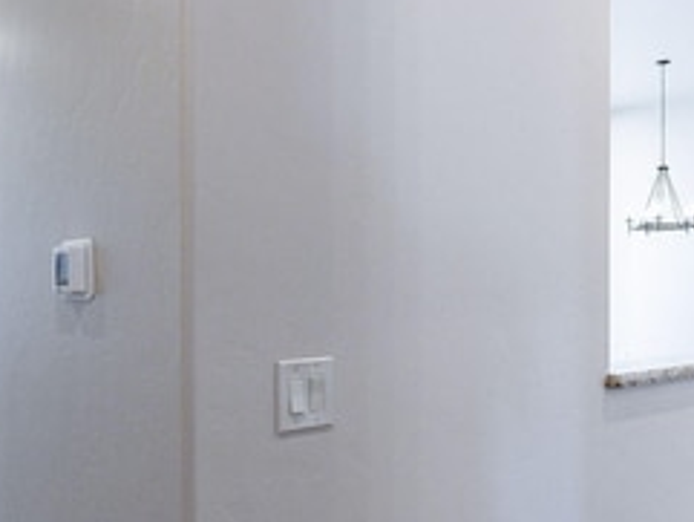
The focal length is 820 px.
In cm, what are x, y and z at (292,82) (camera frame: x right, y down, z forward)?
(-10, -31, 142)

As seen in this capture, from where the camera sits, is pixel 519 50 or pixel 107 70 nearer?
pixel 107 70

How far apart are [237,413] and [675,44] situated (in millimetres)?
5937

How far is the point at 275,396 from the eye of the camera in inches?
54.5

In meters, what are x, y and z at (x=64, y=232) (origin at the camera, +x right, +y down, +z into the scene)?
(-0.58, -0.06, 1.66)

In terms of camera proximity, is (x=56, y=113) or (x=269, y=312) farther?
(x=56, y=113)

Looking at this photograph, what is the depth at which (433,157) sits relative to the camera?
167 centimetres

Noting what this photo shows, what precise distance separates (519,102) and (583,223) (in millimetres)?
372

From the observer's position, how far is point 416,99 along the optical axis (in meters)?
1.63

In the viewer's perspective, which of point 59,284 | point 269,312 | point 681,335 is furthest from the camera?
point 681,335

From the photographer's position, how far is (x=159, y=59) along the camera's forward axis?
1.35m

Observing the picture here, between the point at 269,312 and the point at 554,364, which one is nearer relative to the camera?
the point at 269,312

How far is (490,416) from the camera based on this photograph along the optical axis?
1.78 metres

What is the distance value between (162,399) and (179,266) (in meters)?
0.23

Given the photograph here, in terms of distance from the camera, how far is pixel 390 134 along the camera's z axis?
1579mm

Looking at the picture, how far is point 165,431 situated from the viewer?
134cm

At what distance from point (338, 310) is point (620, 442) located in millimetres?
1030

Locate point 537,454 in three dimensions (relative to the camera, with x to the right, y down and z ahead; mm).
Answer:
(429, 439, 1883)

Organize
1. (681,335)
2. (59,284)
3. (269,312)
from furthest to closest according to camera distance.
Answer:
1. (681,335)
2. (59,284)
3. (269,312)

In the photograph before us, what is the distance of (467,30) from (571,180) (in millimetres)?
488

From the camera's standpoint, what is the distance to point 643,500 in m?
2.19

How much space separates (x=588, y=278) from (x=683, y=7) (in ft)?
13.2

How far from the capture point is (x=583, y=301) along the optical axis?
203 cm
